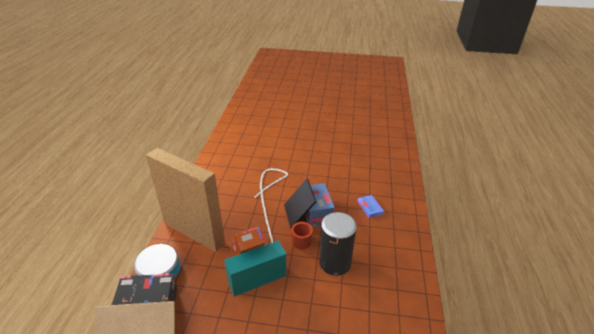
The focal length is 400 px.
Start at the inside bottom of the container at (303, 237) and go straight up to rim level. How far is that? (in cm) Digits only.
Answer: 4
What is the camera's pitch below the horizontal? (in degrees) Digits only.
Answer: 38
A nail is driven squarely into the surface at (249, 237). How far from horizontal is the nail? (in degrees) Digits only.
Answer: 60
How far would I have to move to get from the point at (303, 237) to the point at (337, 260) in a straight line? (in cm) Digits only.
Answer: 10
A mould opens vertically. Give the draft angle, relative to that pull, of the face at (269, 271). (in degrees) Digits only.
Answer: 0
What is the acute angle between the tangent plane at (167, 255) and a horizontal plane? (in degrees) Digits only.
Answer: 0
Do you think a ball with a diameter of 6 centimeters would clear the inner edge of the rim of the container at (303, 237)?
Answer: no
